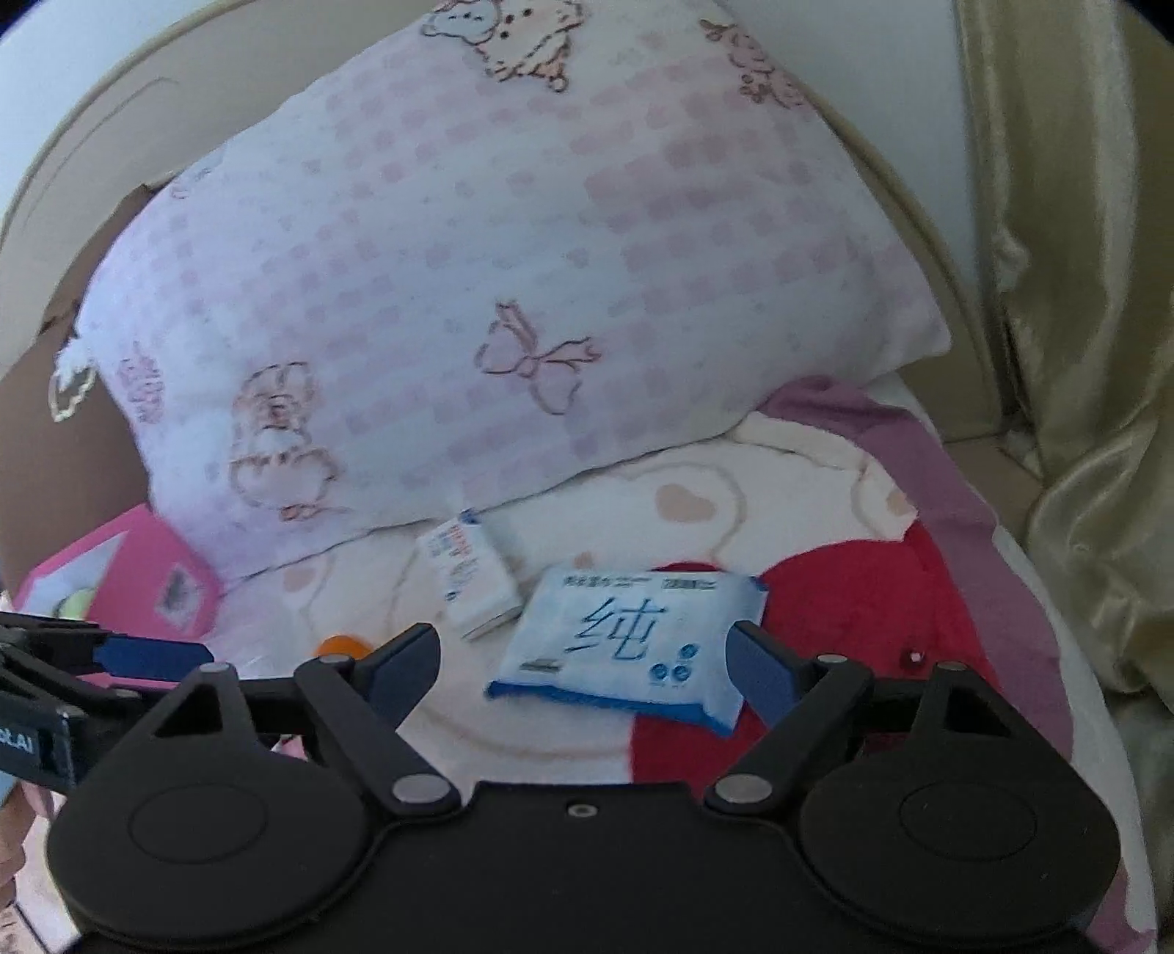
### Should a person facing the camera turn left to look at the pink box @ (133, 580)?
no

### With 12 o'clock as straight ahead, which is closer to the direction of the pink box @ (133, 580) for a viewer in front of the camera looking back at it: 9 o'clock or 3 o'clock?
3 o'clock

